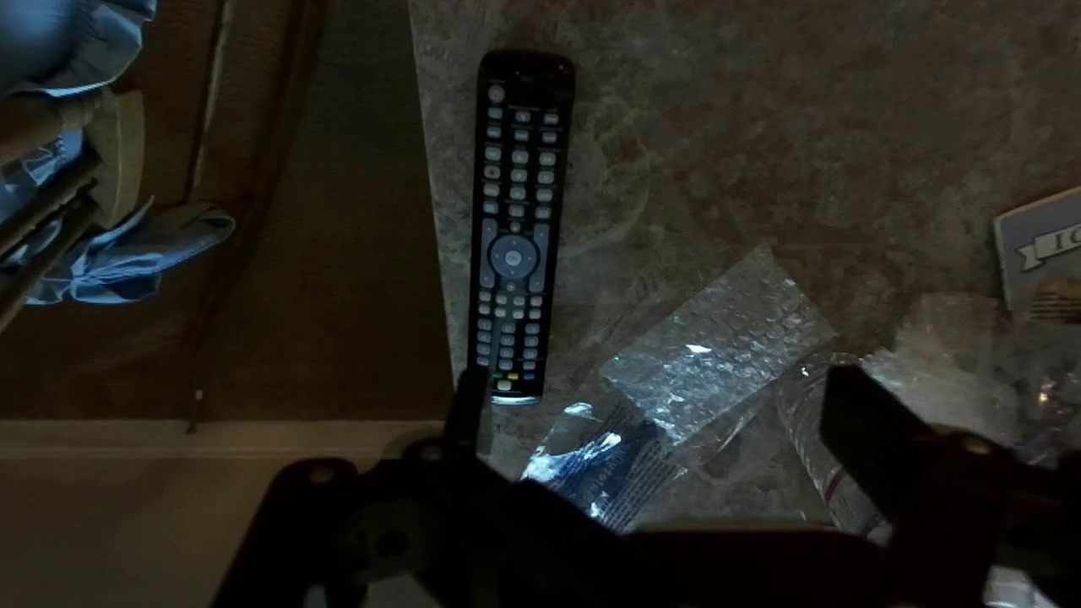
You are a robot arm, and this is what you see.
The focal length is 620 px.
For the black remote control, is its width over 3 centimetres? (yes/no)
yes
Compute the real length of the black remote control. Answer in cm. Just the number.
20.4
